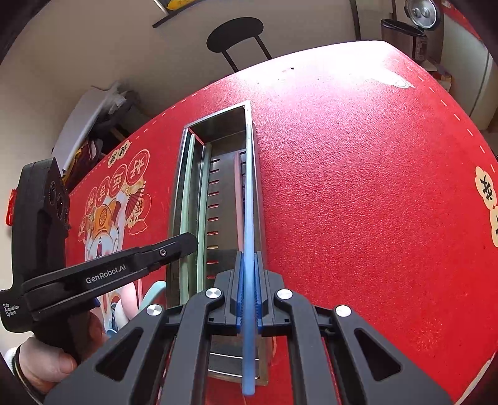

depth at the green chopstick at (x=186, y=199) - 205 millimetres.
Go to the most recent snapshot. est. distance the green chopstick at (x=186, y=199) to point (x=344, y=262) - 174 millimetres.
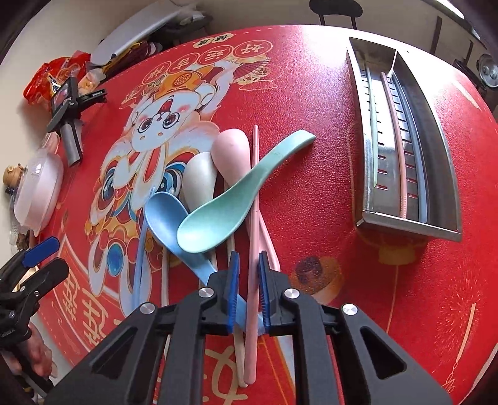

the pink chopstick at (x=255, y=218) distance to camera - 141 millimetres.
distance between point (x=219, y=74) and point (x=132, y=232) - 255 millimetres.
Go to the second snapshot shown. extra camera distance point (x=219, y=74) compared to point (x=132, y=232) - 58 millimetres.
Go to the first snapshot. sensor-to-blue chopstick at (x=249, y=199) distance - 147 millimetres.
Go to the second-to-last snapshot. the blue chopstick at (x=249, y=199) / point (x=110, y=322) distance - 328 millimetres.
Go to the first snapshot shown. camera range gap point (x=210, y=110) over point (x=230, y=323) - 233 millimetres.
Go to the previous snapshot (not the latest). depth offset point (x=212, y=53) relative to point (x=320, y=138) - 571 millimetres.
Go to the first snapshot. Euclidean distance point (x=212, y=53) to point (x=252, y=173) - 1018 millimetres.
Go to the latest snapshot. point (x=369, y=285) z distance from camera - 118 millimetres.
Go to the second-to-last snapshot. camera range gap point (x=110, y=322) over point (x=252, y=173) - 62 millimetres.
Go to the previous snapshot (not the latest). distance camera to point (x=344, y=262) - 149 millimetres.
